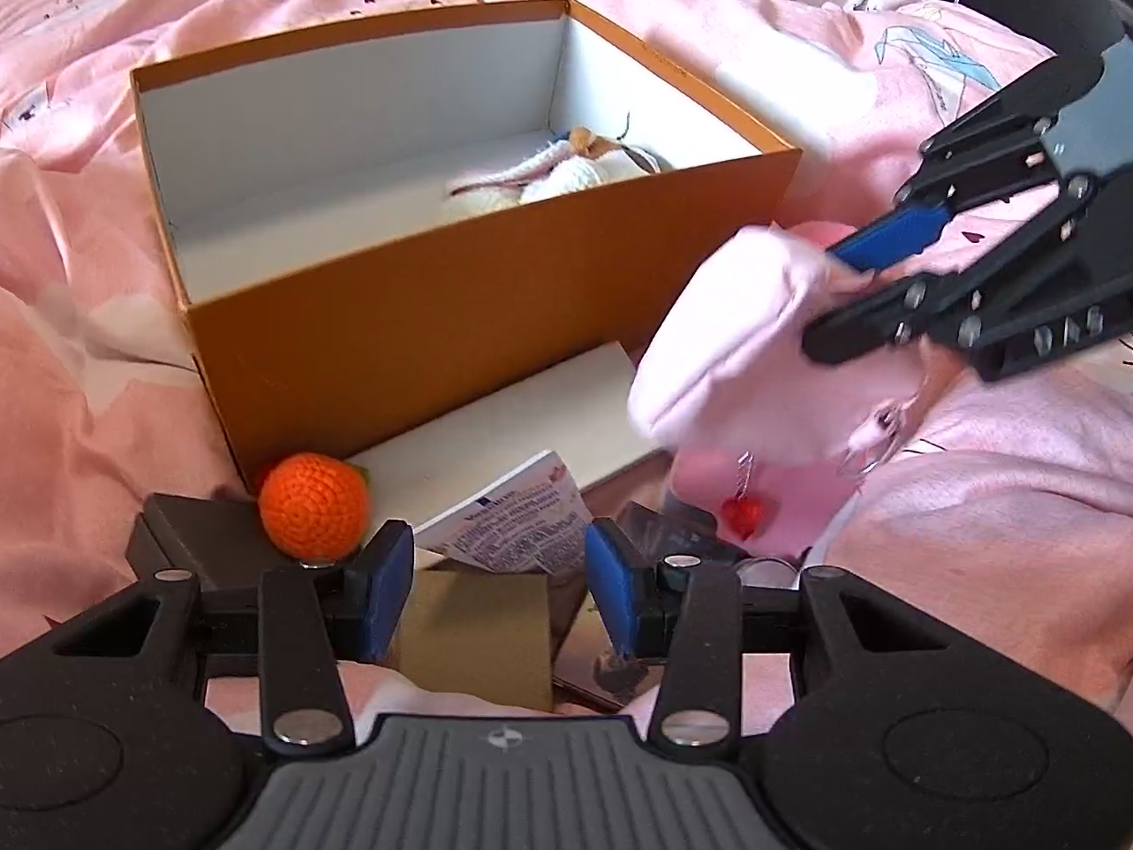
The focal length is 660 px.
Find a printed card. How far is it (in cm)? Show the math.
Position in the image: (509, 526)
Edge pixels: (466, 564), (581, 495)
Size in pixels = √((581 − 466)² + (564 − 495)²) = 134 px
Physical size ≈ 5.0 cm
Distance from the camera = focal length × physical size ÷ size in pixels = 660 × 5.0 ÷ 134 = 24.6 cm
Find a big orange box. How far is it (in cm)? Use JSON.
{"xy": [456, 310], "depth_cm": 25.6}
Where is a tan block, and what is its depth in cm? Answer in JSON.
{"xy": [478, 636], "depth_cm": 23.9}
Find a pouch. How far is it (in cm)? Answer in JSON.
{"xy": [728, 353], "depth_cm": 20.3}
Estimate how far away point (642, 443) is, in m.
0.301
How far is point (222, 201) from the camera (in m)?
0.391
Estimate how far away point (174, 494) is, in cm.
25.4
